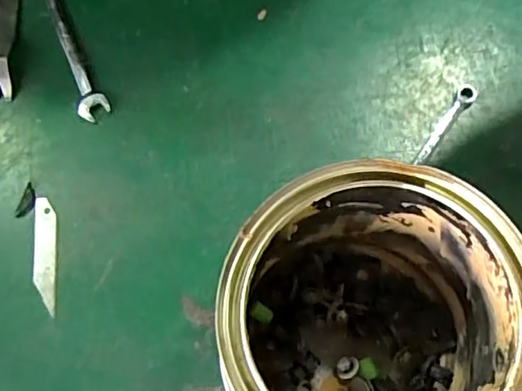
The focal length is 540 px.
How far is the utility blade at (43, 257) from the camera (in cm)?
43.0
